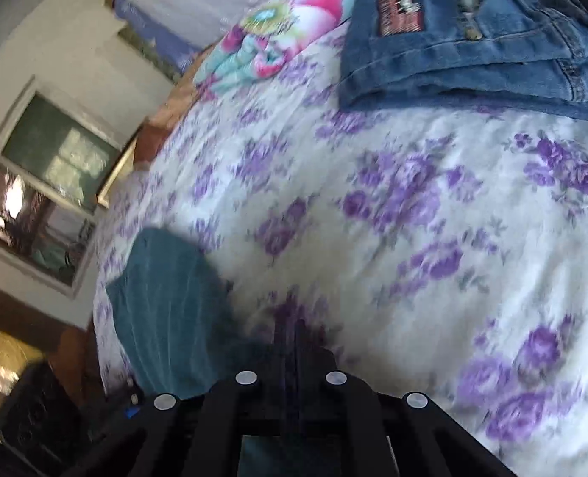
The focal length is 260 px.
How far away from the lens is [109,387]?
0.212 metres

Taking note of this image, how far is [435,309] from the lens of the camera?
0.253ft

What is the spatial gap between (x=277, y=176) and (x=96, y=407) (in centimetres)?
27.3

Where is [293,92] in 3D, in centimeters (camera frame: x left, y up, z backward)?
(0.0, 15.2, -24.2)

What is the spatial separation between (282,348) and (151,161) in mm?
700

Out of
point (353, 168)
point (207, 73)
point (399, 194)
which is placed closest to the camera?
point (399, 194)

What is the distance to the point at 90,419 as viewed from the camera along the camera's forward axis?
0.461 feet

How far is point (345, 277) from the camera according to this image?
0.356 ft

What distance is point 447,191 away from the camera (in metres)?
0.094

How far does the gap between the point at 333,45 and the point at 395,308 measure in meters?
0.315

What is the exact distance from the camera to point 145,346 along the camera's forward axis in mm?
166

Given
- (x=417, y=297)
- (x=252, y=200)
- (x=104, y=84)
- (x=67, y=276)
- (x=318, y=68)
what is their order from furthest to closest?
(x=67, y=276), (x=104, y=84), (x=318, y=68), (x=252, y=200), (x=417, y=297)

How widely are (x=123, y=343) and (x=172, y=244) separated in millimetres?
115

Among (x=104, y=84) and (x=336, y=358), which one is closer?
(x=336, y=358)

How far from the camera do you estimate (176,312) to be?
165 mm

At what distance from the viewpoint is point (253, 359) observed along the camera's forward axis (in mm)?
115

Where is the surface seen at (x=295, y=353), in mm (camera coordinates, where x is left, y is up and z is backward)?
(-1, -41, -88)

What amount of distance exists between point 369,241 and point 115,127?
1.845 m

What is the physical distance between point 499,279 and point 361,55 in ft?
0.446

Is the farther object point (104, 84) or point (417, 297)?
point (104, 84)

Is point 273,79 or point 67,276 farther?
point 67,276

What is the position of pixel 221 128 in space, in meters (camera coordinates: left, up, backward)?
(0.091, 0.144, -0.306)

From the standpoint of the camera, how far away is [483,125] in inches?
3.66
